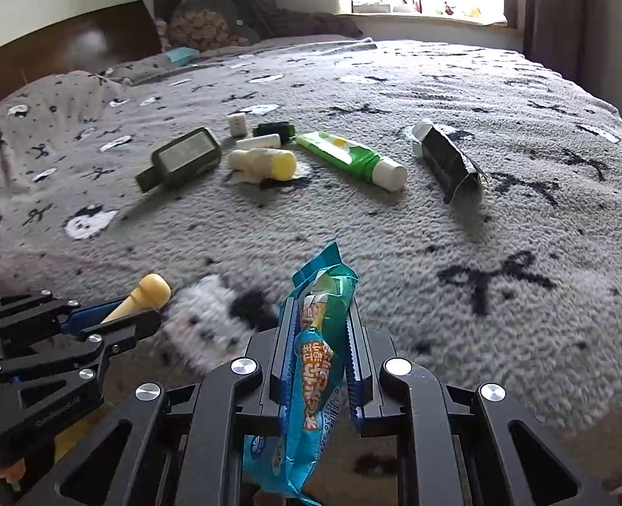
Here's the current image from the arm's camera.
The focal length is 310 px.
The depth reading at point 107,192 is 36.2 cm.
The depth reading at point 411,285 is 19.4 cm.
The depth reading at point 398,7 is 144.1 cm.
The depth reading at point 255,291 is 20.8 cm.
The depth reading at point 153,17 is 135.3 cm.
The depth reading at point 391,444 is 14.6 cm.
